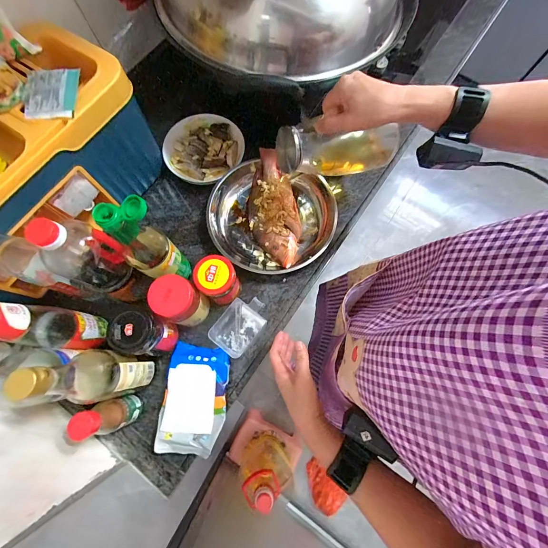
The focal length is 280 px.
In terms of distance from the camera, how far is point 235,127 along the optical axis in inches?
24.23

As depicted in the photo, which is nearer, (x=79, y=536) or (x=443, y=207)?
(x=79, y=536)

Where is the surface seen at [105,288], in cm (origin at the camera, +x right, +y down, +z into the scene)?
(-26.5, 2.4, 44.0)

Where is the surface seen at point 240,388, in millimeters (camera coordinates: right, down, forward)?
(-60, 205, 501)

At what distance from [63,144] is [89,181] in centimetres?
7.2

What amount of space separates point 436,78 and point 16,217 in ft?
3.319

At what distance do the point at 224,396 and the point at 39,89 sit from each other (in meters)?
0.538

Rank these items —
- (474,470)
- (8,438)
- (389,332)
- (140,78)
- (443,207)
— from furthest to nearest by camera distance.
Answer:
1. (443,207)
2. (140,78)
3. (8,438)
4. (389,332)
5. (474,470)

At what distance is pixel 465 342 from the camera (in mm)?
168

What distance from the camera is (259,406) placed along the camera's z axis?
4.366 ft

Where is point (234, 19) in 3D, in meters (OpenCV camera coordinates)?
(-0.060, -0.387, 0.426)

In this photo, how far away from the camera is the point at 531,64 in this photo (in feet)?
5.181

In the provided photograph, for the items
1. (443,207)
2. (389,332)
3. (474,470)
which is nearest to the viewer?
(474,470)

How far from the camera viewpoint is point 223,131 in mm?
615

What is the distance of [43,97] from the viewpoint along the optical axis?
15.59 inches

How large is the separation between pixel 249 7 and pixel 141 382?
1.944ft

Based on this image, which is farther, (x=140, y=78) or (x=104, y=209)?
(x=140, y=78)

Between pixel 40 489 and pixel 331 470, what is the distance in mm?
322

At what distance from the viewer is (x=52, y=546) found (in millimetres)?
257

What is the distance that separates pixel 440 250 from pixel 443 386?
162 mm

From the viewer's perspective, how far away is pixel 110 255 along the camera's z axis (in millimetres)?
426

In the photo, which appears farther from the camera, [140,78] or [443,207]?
[443,207]

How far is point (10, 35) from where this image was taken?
1.289ft
